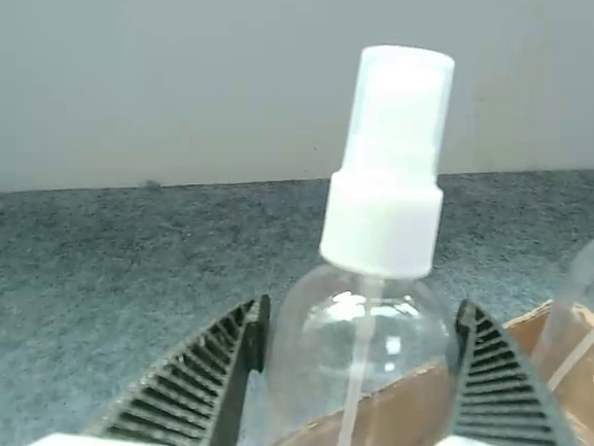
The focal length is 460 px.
foreground pick, the spot at pixel (182, 415) vs the spot at pixel (261, 240)	spot at pixel (182, 415)
est. distance the spot at pixel (27, 41) to the spot at pixel (44, 34) (centimetres)	1
more distant: the spot at pixel (456, 354) or the spot at pixel (44, 34)	spot at pixel (44, 34)
lens-to-spot at pixel (27, 41) distance (centimetres)	26
the spot at pixel (108, 36) / the spot at pixel (456, 354) distance (centimetres)	26
the spot at pixel (108, 36) depth (from camera) (centimetres)	27
